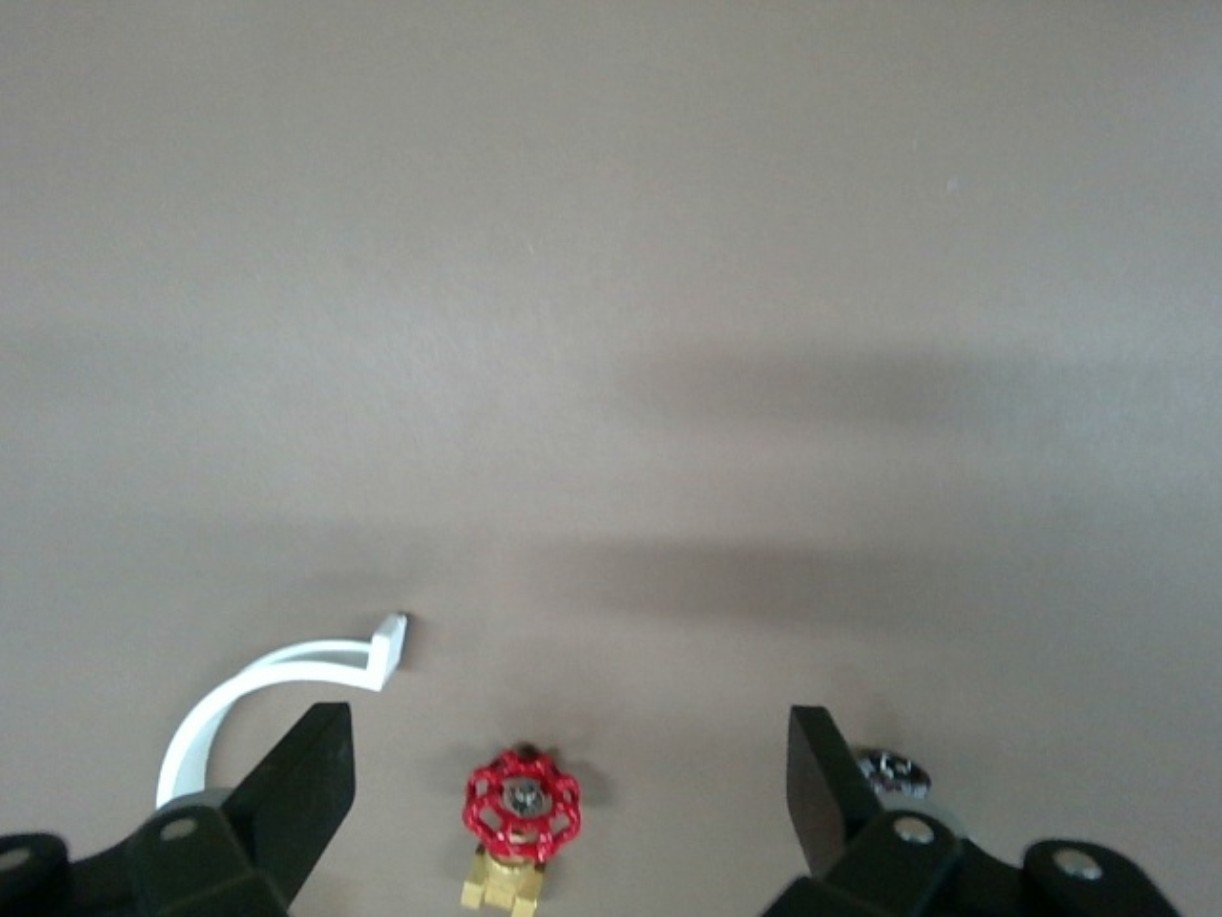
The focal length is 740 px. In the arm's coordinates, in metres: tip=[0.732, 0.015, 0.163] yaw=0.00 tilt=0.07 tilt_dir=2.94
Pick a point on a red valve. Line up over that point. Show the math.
Red valve: pixel (522, 801)
Where the gripper would land: (619, 578)
Error right in the image ≈ -0.041 m
Error up in the image ≈ -0.088 m
Image right, in the arm's axes = (cos(yaw), sin(yaw)) = (cos(0.00), sin(0.00)) = (1.000, 0.000)
Image up, in the arm's axes = (-sin(yaw), cos(yaw)) = (0.000, 1.000)
Move = error right × image right + error up × image up = -0.041 × (1.000, 0.000) + (-0.088) × (0.000, 1.000) = (-0.041, -0.088) m
Goal = tip + move = (0.732, 0.015) + (-0.041, -0.088) = (0.691, -0.073) m
Distance to move = √((-0.041)² + (-0.088)²) = 0.097 m
Lined up before the move (within 0.02 m)? 0.097 ≥ 0.02, so no
